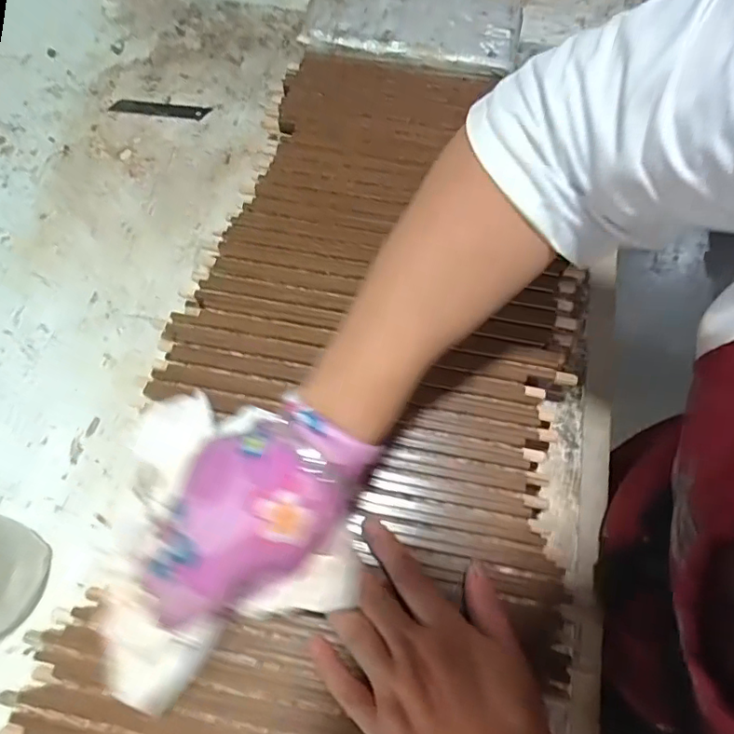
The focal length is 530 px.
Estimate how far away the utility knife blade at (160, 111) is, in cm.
53.8
